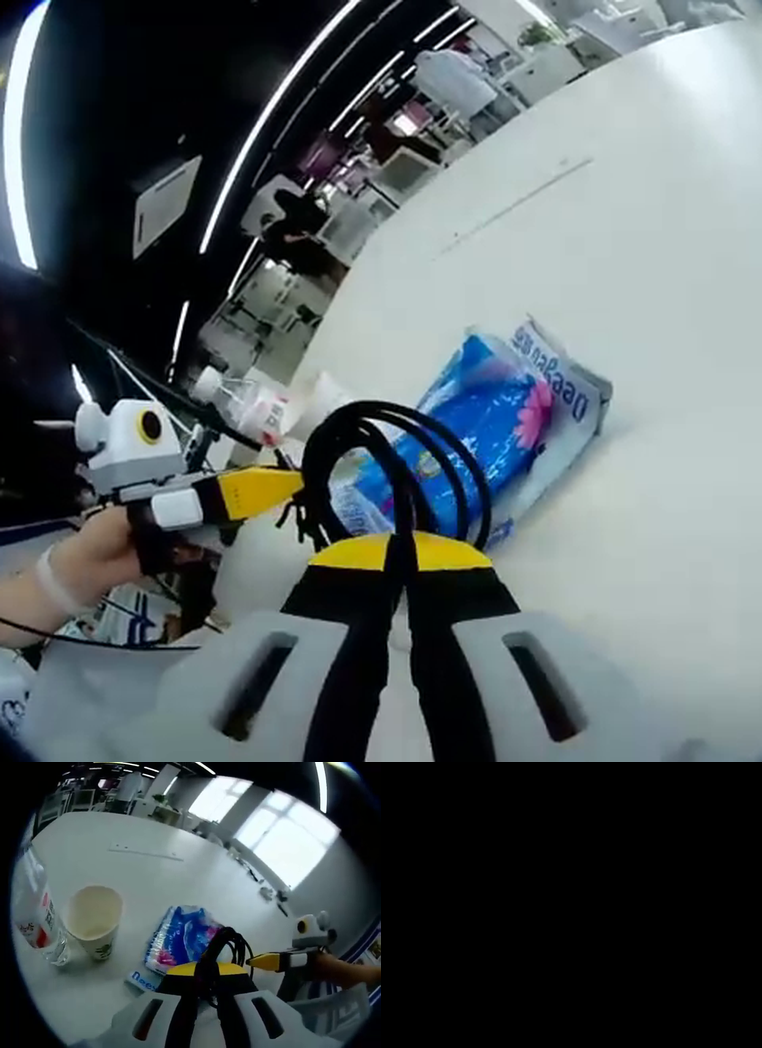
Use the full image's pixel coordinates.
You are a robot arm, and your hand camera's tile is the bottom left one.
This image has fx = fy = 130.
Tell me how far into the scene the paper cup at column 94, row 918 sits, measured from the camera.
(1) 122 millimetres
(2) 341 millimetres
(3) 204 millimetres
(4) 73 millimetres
1
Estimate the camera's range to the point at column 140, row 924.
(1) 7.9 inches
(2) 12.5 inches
1
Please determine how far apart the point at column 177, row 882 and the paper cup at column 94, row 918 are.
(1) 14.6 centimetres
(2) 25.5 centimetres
2
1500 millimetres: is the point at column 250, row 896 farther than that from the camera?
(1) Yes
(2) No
2
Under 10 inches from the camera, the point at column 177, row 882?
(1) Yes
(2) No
2
